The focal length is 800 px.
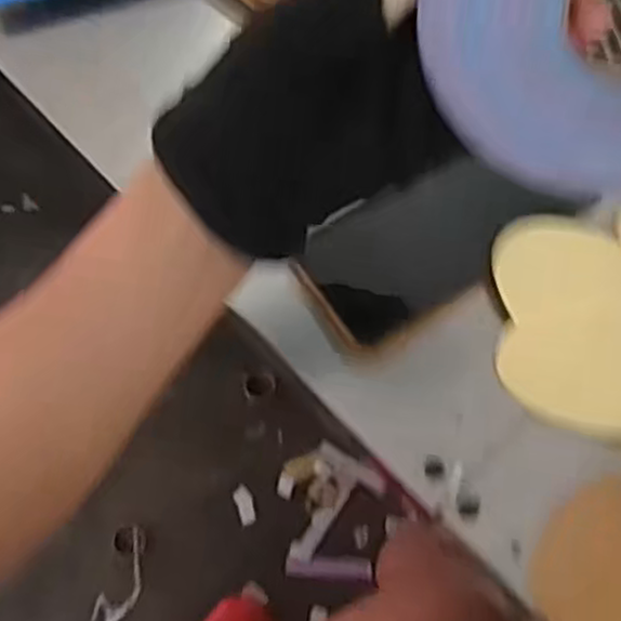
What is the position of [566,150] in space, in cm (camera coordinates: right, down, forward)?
(7.7, -4.9, 24.1)

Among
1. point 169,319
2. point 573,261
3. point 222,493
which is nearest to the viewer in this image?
point 169,319

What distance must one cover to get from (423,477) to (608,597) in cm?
9.6

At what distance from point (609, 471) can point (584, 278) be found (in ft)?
0.309

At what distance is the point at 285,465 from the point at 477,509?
2.377 feet

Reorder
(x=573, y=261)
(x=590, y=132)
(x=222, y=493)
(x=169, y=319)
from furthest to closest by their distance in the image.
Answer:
(x=222, y=493)
(x=573, y=261)
(x=169, y=319)
(x=590, y=132)

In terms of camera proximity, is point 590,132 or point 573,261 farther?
point 573,261

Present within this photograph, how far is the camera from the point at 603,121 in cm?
23.5

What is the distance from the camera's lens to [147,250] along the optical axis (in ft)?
0.959

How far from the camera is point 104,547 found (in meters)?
1.069

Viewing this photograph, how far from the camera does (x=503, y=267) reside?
42.1 cm

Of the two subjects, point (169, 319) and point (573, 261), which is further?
point (573, 261)

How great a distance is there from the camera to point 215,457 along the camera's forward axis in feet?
3.597

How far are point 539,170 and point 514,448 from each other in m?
0.202

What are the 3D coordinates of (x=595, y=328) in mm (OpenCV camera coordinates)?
(142, 8, 408)

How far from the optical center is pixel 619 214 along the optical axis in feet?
1.406

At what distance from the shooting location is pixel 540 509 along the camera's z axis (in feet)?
1.301

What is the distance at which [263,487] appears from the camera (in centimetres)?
109.8

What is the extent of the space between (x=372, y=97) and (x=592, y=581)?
254 mm

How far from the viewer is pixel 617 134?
236mm

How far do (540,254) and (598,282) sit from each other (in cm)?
3.1

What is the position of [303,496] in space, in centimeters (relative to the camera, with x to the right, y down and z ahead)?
(-1.1, 24.3, 109.4)
